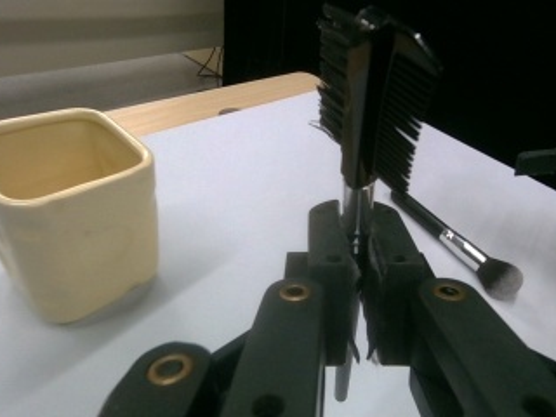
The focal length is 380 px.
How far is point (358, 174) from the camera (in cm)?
8.4
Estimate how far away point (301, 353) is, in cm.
5.6
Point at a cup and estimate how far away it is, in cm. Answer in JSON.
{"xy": [58, 209], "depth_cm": 18.7}
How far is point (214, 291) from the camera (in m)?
0.293
